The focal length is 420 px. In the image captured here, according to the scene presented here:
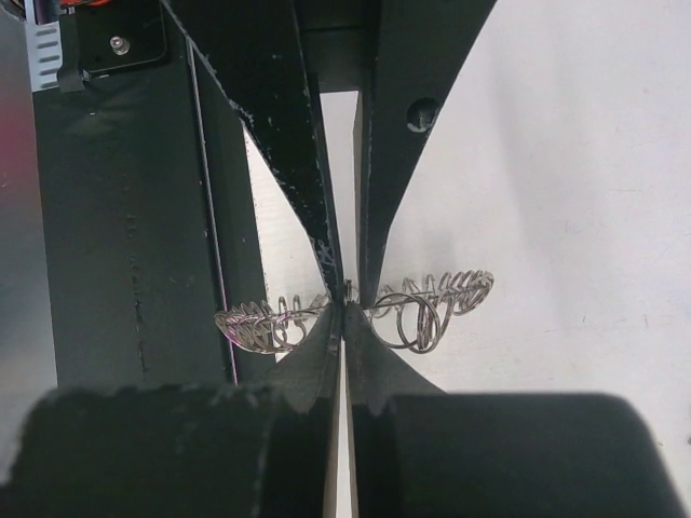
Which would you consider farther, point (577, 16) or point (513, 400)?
point (577, 16)

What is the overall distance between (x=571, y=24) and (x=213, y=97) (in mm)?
284

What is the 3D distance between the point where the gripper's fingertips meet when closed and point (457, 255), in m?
0.182

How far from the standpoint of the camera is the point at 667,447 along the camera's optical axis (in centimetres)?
29.0

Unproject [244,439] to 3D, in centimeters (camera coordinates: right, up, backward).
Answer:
(-0.8, -1.3, -3.1)

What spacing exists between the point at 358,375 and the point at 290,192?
0.055m

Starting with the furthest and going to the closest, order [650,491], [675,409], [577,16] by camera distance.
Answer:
[577,16] > [675,409] > [650,491]

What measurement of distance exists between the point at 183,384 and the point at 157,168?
166mm

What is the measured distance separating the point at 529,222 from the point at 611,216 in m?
0.060

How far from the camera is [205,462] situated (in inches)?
1.19

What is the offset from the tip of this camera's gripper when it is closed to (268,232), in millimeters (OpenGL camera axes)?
(-58, 42, -171)

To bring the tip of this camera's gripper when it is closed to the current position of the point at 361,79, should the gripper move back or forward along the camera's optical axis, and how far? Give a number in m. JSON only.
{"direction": "back", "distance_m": 0.054}

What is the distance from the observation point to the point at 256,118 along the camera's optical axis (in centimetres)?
9.6

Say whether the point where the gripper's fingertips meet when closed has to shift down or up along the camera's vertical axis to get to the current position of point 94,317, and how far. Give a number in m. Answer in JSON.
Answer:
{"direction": "down", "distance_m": 0.023}

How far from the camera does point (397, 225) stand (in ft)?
1.030

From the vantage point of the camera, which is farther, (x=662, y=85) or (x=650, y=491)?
(x=662, y=85)

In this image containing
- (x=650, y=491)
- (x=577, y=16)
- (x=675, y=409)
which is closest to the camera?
(x=650, y=491)

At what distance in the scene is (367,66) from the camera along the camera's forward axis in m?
0.091

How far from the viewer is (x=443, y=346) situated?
0.305m

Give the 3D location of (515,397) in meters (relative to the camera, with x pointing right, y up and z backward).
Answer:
(0.013, -0.011, -0.033)

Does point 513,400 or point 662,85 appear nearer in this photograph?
point 513,400

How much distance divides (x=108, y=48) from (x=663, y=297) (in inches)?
18.14

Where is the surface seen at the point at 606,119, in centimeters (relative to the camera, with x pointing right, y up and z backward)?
(19.4, 10.9, -31.1)

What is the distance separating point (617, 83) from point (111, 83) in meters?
0.391

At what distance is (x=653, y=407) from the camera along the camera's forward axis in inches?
11.52

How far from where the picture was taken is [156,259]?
0.319m

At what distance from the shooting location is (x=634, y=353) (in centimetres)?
29.7
